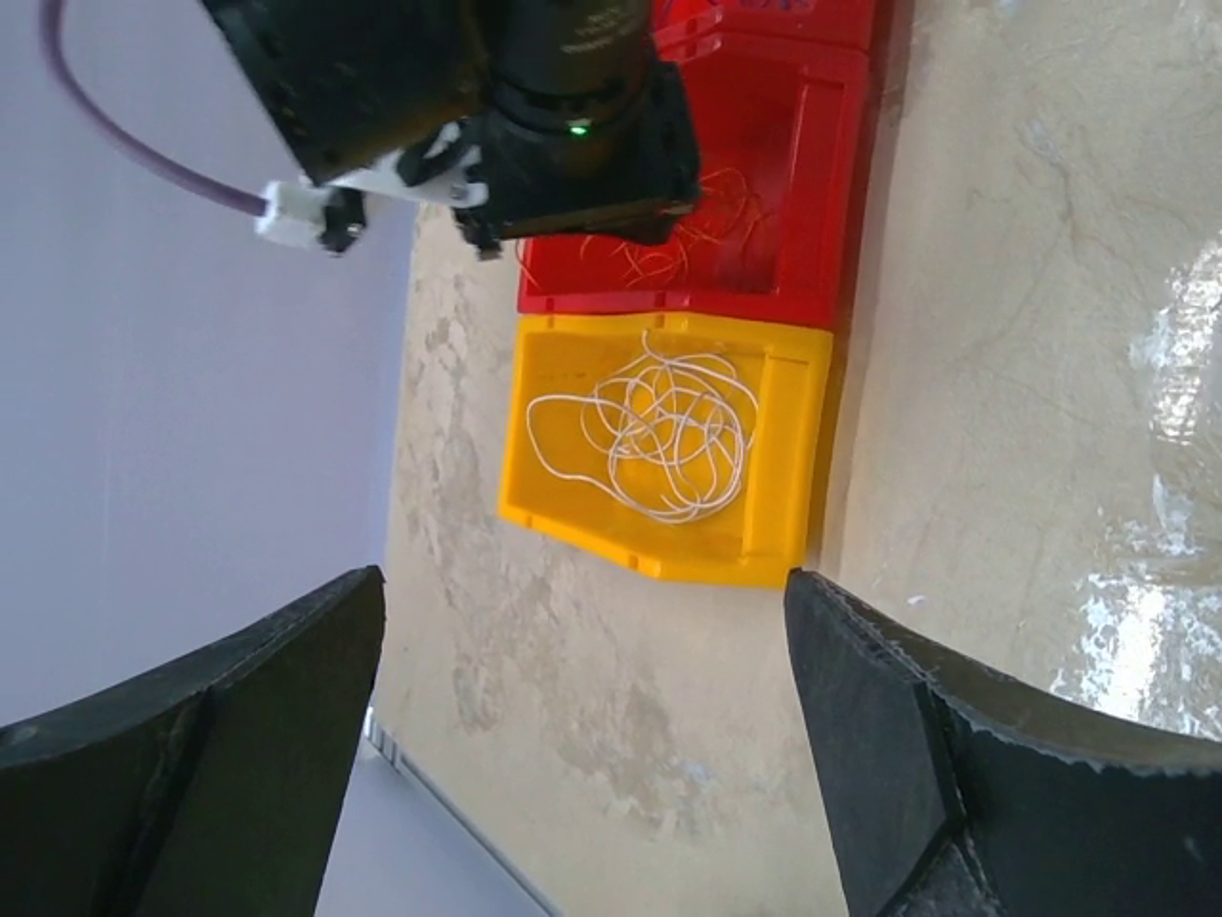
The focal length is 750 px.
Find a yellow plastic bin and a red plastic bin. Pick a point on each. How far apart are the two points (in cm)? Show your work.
Yellow plastic bin: pixel (753, 543), depth ~ 34.0 cm
Red plastic bin: pixel (778, 106), depth ~ 35.8 cm
Gap in the image plane ~ 21.0 cm
Depth gap = 35.8 - 34.0 = 1.8 cm
Straight-line distance = sqrt(gap in the image plane**2 + depth gap**2) = sqrt(21.0**2 + 1.8**2) = 21.1 cm
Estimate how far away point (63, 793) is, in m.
0.062
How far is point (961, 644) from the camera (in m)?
0.310
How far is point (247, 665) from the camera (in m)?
0.094
